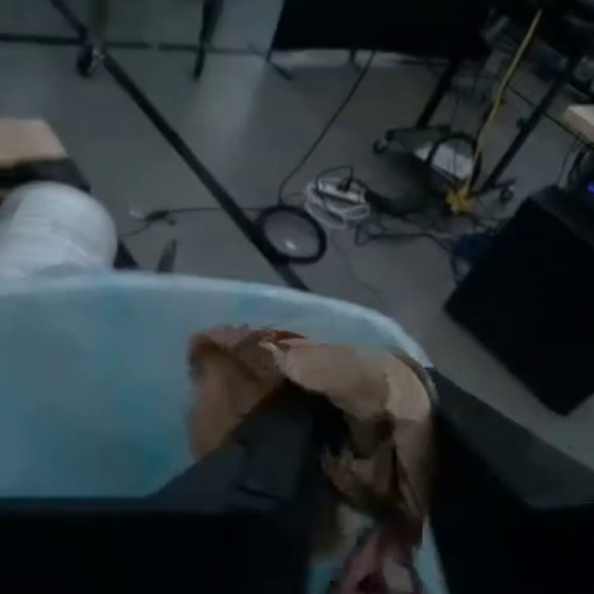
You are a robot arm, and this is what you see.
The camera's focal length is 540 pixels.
how far the brown wrapper seen at <360, 383> from gripper fingers
(A) 6 mm
(B) 23 mm
(C) 47 mm
(D) 11 mm
(B)
